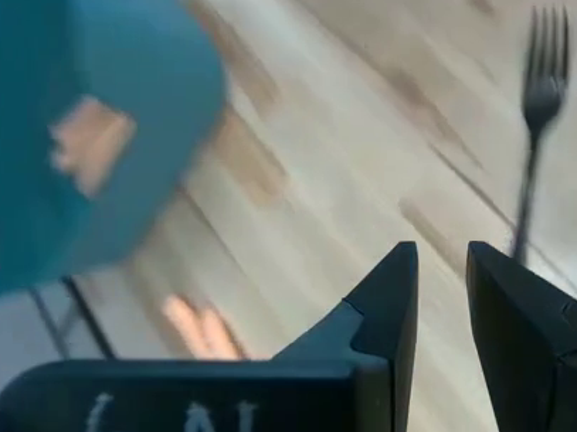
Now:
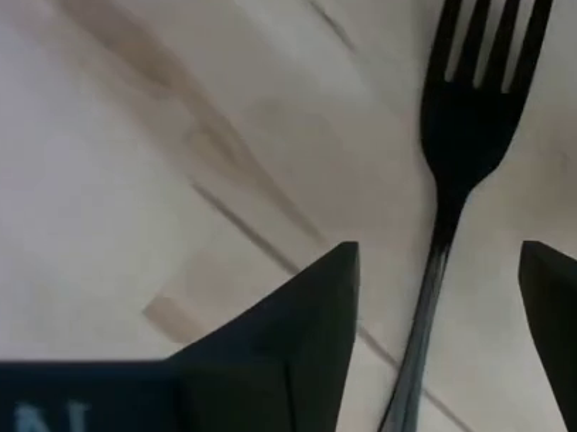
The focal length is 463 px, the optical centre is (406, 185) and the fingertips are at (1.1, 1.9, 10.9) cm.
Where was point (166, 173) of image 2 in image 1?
[417, 141]
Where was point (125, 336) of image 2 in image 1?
[386, 216]
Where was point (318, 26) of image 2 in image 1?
[484, 78]
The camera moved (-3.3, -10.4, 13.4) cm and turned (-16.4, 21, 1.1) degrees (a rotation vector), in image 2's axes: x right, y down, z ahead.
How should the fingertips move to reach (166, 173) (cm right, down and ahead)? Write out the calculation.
Same point in image 1: (417, 141)
Lens distortion: small
Without the rotation = (417, 141) rotated by (16.4, -21, -1.1) degrees = (231, -8)
Parallax in y = -8 - 173 = -181 px
Pixels from centre = -8 - 185 = -193 px
Depth = (focal length * move down - pixels from centre * move ahead) / parallax = (463 * (-10.4) - (-193) * 13.4) / (-181) = (-4815.2 - (-2586.2)) / (-181) = -2229 / (-181) = 12.3 cm
Right of the camera = (x - centre x) * depth / focal length = (166 - 406) * 12.3 / 463 = -6.4 cm
Down from the camera = (y - centre y) * depth / focal length = (173 - 185) * 12.3 / 463 = -0.3 cm
Offset = (right, down, depth) - fingertips = (-6.4, -0.3, 12.3) - (1.1, 1.9, 10.9) = (-7.5, -2.2, 1.4) cm
Is that point where the fingertips would close? no
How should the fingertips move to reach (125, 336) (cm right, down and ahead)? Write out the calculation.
Same point in image 1: (386, 216)
Lens distortion: small
Without the rotation = (386, 216) rotated by (16.4, -21, -1.1) degrees = (200, 79)
Parallax in y = 79 - 336 = -257 px
Pixels from centre = 79 - 185 = -106 px
Depth = (focal length * move down - pixels from centre * move ahead) / parallax = (463 * (-10.4) - (-106) * 13.4) / (-257) = (-4815.2 - (-1420.4)) / (-257) = -3394.8 / (-257) = 13.2 cm
Right of the camera = (x - centre x) * depth / focal length = (125 - 406) * 13.2 / 463 = -8.0 cm
Down from the camera = (y - centre y) * depth / focal length = (336 - 185) * 13.2 / 463 = 4.3 cm
Offset = (right, down, depth) - fingertips = (-8.0, 4.3, 13.2) - (1.1, 1.9, 10.9) = (-9.1, 2.4, 2.3) cm
Is that point where the fingertips would close? no
